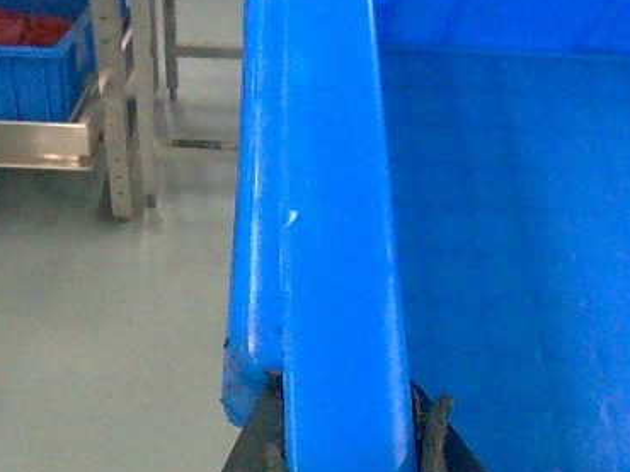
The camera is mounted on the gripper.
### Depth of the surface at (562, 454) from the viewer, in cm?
23.7 centimeters

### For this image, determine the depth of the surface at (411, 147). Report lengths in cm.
29.6 centimeters

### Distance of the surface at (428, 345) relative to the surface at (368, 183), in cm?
17.0 centimeters

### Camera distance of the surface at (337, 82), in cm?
10.1 centimeters

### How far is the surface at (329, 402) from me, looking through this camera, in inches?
3.2 inches

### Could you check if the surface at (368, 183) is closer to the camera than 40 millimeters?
no

